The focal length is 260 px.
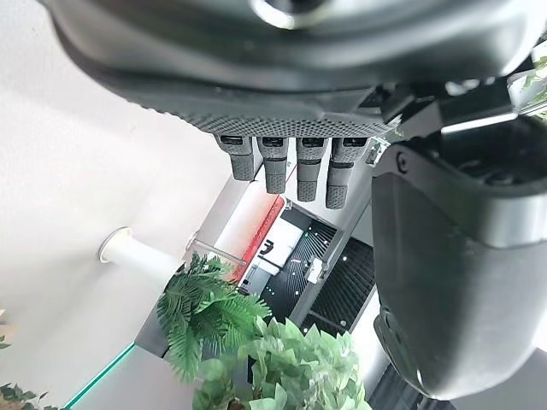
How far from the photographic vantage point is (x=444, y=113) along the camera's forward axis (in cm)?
5.3

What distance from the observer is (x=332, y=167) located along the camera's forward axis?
0.160 m

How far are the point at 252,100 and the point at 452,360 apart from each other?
0.264 ft

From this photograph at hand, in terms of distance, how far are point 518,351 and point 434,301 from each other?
0.072 ft

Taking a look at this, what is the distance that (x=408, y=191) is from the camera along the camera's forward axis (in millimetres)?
65

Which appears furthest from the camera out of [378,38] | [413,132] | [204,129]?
[204,129]

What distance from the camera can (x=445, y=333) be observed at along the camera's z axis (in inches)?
2.56

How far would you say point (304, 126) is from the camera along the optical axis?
7.9 centimetres

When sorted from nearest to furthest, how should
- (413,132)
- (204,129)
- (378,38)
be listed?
(378,38) < (413,132) < (204,129)

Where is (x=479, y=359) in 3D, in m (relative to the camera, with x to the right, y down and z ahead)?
(0.047, 0.035, 0.064)

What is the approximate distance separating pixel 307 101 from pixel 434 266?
0.160ft

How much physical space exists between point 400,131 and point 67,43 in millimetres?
75

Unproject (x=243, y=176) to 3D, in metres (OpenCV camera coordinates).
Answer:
(-0.027, -0.024, 0.161)

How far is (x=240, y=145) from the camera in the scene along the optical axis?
12.5cm

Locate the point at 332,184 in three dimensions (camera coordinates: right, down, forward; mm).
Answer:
(31, -21, 173)

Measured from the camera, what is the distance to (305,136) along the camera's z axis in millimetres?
88

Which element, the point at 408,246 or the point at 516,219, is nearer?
the point at 516,219

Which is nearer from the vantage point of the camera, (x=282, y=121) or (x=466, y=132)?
(x=466, y=132)

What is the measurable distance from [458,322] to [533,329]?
16 mm

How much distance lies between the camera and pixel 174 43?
1.84 inches

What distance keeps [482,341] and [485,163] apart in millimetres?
41

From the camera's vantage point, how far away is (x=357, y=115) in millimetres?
65
